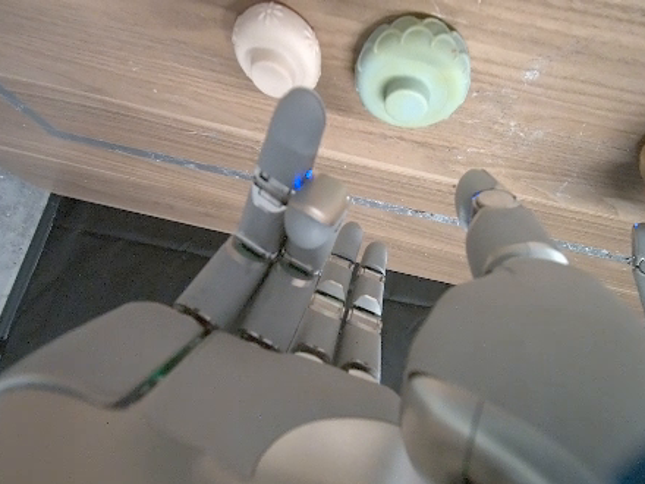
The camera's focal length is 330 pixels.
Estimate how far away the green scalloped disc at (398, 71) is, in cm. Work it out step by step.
Actual span: about 5.9 cm
Edges: (355, 71), (469, 71)
Span in pixels = 469 - 355 = 114 px
Distance = focal length * actual span / span in pixels = 330 * 5.9 / 114 = 17.1 cm
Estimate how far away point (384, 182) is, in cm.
31.6
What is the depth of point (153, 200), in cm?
51.1
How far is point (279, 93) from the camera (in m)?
0.191
